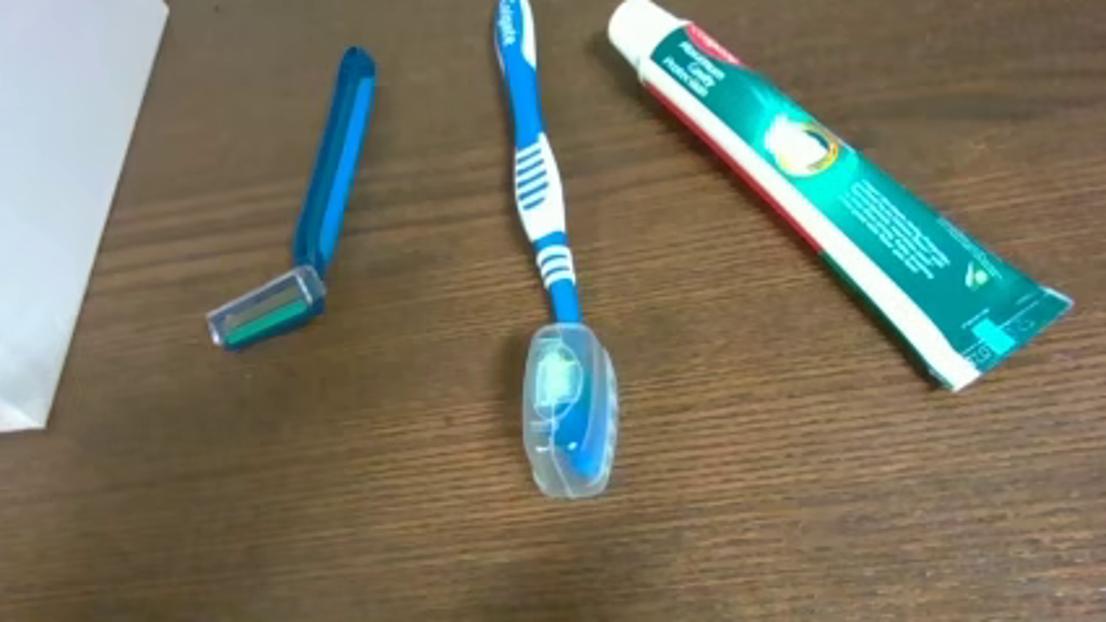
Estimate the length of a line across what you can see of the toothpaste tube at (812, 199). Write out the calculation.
True size: about 12.4 cm
Edges: (638, 72), (1016, 349)
Apparent size = sqrt((1016 - 638)^2 + (349 - 72)^2) = 469 px
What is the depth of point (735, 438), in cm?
19.7
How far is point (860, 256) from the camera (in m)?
0.202
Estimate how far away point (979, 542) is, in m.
0.174
